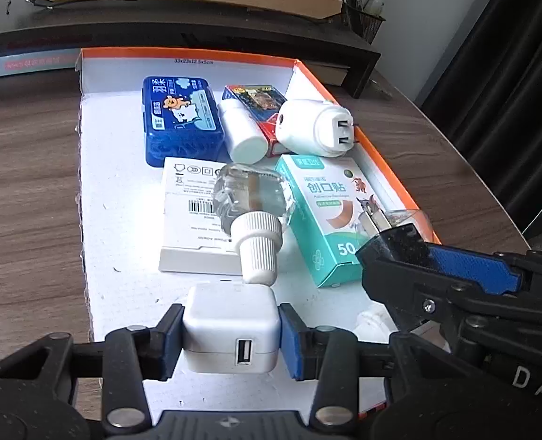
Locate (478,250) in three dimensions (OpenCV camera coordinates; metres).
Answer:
(0.230, 0.031, 0.339)

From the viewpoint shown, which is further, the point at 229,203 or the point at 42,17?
the point at 42,17

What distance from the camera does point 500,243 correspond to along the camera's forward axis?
366 mm

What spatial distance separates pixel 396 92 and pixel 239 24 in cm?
33.3

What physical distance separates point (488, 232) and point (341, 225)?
0.851 ft

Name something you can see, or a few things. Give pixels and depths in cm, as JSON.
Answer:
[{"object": "white charger", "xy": [231, 334], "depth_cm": 12.7}]

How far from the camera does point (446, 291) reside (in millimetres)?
107

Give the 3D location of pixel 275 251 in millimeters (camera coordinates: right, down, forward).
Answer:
(3, 16, 182)

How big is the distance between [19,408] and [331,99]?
0.330 m

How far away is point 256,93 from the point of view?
1.110 ft

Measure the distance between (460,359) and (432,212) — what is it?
0.971 feet

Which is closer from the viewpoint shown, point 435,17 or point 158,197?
point 158,197

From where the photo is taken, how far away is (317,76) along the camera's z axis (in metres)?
0.438

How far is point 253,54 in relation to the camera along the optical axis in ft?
1.106

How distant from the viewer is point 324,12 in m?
0.395

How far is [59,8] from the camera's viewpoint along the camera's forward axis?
0.845 ft

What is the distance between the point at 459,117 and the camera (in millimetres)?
783

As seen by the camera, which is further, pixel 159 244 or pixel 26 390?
pixel 159 244
